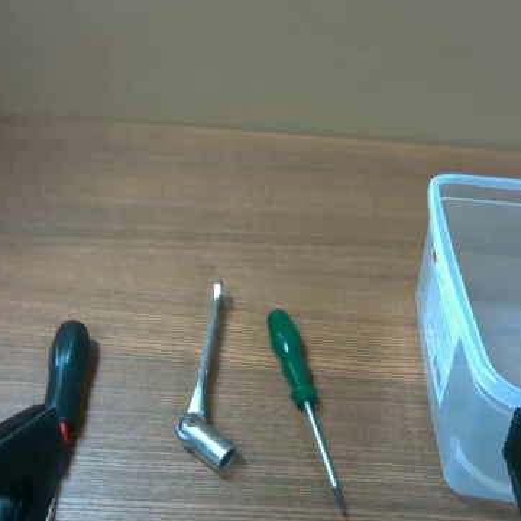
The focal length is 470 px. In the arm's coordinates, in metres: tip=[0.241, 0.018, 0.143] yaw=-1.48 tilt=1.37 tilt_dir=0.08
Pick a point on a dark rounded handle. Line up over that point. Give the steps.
Dark rounded handle: pixel (71, 346)
Spot straight below the gripper: below the image
Gap right in the image: about -0.123 m
Gap up in the image: about 0.137 m
Image right, in the arm's axes = (cos(yaw), sin(yaw)) = (cos(-1.48), sin(-1.48)) = (0.091, -0.996)
Image up, in the arm's axes = (-sin(yaw), cos(yaw)) = (0.996, 0.091)
Move = gap right * image right + gap up * image up = -0.123 * (0.091, -0.996) + 0.137 * (0.996, 0.091) = (0.125, 0.135) m
New position = tip + move = (0.241, 0.018) + (0.125, 0.135) = (0.366, 0.153) m
Length of the move = sqrt(0.125^2 + 0.135^2) = 0.184 m
Lined up before moving (within 0.02 m)? 0.184 >= 0.02, so no
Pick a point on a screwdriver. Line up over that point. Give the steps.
Screwdriver: pixel (282, 332)
Spot straight below the gripper: below the image
Gap right in the image: about 0.004 m
Gap up in the image: about 0.162 m
Image right, in the arm's axes = (cos(yaw), sin(yaw)) = (cos(-1.48), sin(-1.48)) = (0.091, -0.996)
Image up, in the arm's axes = (-sin(yaw), cos(yaw)) = (0.996, 0.091)
Move = gap right * image right + gap up * image up = 0.004 * (0.091, -0.996) + 0.162 * (0.996, 0.091) = (0.162, 0.011) m
New position = tip + move = (0.241, 0.018) + (0.162, 0.011) = (0.403, 0.029) m
Length of the move = sqrt(0.162^2 + 0.011^2) = 0.162 m
Lined up before moving (within 0.02 m)? 0.162 >= 0.02, so no
